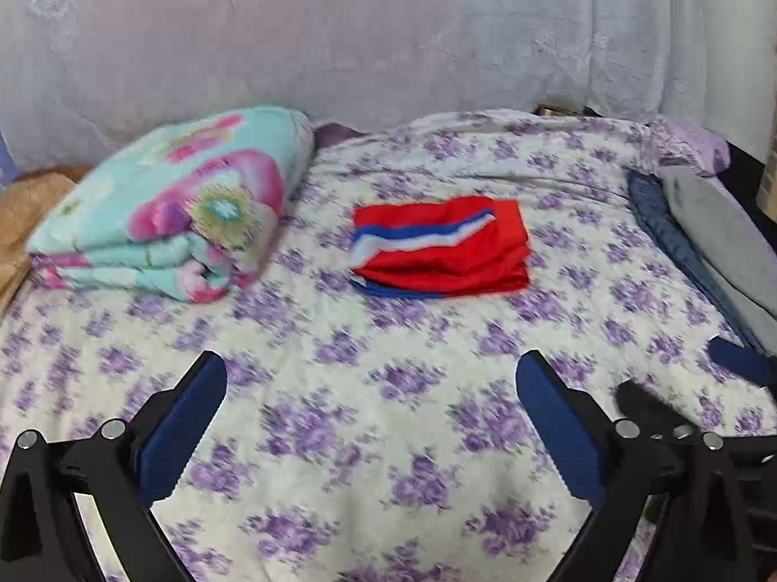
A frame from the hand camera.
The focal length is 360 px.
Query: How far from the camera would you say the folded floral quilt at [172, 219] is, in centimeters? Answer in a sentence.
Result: From the viewpoint of this photo, the folded floral quilt at [172, 219] is 35.8 centimeters away.
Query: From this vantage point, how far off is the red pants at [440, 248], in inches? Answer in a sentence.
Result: Measured from the camera, the red pants at [440, 248] is 16.3 inches away.
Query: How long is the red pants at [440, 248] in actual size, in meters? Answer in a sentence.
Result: Measured end to end, the red pants at [440, 248] is approximately 0.213 meters.
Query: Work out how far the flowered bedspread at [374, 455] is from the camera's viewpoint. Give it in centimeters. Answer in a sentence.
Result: In camera coordinates, the flowered bedspread at [374, 455] has a depth of 25.0 centimeters.
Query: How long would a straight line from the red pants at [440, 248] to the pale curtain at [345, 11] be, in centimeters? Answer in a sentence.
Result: The real-world distance between the red pants at [440, 248] and the pale curtain at [345, 11] is approximately 48.9 centimeters.
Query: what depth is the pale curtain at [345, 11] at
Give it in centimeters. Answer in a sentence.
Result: The pale curtain at [345, 11] lies at roughly 55.2 centimeters from the camera.
